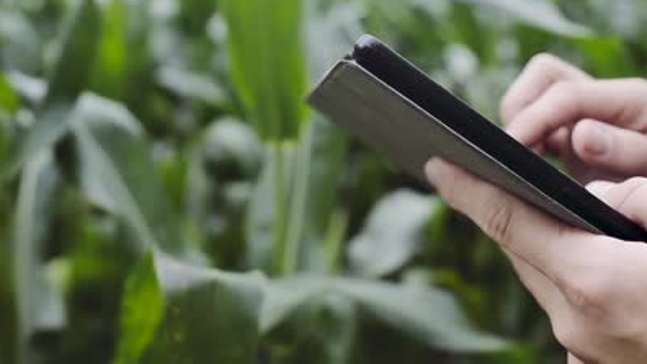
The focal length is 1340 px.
I want to know how far the tablet back cover is from the camera. Roughly is fine. -> ~710 mm
